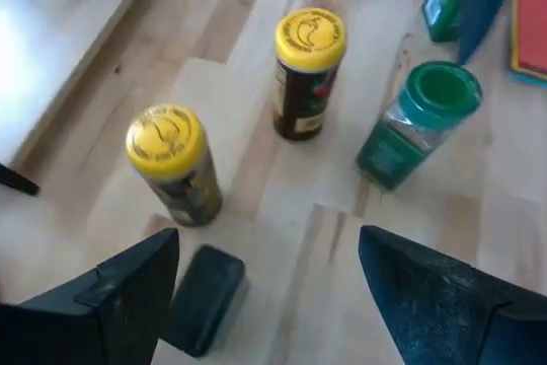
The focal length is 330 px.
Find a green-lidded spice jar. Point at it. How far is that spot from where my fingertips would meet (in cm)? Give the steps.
Where the fingertips would meet: pixel (265, 243), depth: about 11.0 cm
Green-lidded spice jar: pixel (441, 95), depth: about 19.3 cm
Ahead = object depth - fingertip depth = 19.3 - 11.0 = 8.3 cm
Right of the fingertips: about 11.2 cm
Down from the fingertips: about -7.3 cm
Distance = sqrt(ahead^2 + right^2 + down^2) = sqrt(8.3^2 + 11.2^2 + (-7.3)^2) = 15.7 cm
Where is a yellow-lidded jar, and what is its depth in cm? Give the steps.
Location: (166, 143)
Edge pixels: (148, 185), (207, 146)
Apparent size = sqrt((207 - 148)^2 + (185 - 146)^2) = 71 px
Physical size: about 4.4 cm
Depth = focal length * physical size / apparent size = 330 * 4.4 / 71 = 20.5 cm
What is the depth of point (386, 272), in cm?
8.9
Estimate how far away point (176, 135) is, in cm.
19.3
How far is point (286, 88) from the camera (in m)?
0.25
